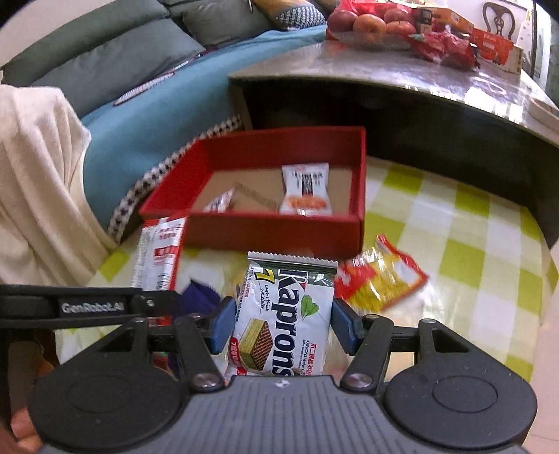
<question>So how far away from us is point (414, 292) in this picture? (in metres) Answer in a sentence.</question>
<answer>The z-distance from the camera to point (414, 292) is 0.239 m.</answer>
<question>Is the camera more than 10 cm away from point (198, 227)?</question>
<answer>yes</answer>
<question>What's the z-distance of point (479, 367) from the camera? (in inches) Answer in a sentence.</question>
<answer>Looking through the camera, point (479, 367) is about 2.0 in away.</answer>
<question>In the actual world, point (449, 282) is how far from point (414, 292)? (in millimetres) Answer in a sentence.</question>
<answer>Point (449, 282) and point (414, 292) are 43 mm apart.</answer>
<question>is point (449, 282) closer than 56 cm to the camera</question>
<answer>yes</answer>
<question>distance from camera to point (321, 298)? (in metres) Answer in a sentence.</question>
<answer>From where the picture was taken, point (321, 298) is about 0.135 m away.</answer>
